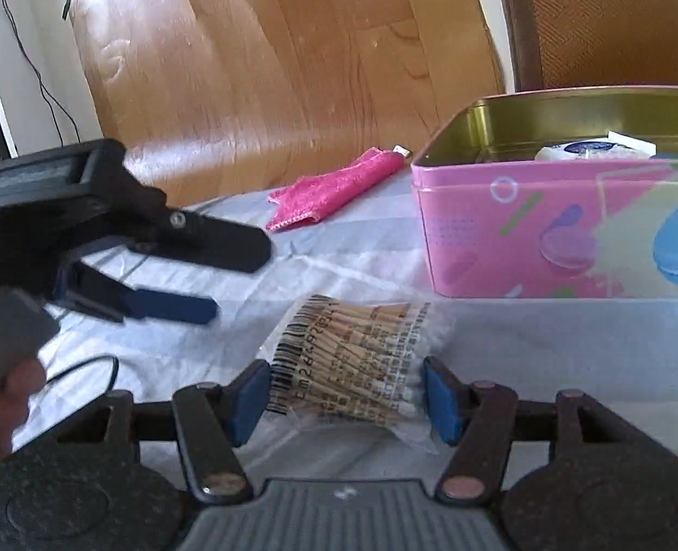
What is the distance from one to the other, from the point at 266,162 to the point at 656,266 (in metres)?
0.573

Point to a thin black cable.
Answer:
(116,364)

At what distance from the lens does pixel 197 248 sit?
124 mm

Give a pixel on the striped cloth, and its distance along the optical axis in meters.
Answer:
(597, 358), 0.139 meters

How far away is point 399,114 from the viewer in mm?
524

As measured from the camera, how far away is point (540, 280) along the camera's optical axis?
0.179 metres

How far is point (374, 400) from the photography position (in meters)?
0.122

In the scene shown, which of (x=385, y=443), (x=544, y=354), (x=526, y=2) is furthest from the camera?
(x=526, y=2)

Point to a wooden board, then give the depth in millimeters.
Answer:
[271,60], 535 millimeters

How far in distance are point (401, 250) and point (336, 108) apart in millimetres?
363

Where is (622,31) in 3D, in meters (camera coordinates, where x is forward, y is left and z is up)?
(0.326, -0.349, 0.300)

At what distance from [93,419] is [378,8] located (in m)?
0.553

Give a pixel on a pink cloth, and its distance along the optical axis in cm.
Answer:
(336, 187), 39.7 cm

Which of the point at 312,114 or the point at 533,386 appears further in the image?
the point at 312,114

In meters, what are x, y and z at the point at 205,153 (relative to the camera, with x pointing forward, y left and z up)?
(0.663, 0.240, 0.219)

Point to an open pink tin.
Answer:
[515, 228]

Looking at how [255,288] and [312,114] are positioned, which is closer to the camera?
[255,288]

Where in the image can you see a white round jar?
[586, 149]

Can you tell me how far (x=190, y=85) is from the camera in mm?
602

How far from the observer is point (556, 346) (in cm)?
15.4

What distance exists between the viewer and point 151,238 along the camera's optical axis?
111mm

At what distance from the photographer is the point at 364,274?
0.838 feet

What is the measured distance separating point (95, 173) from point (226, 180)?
59.4 cm
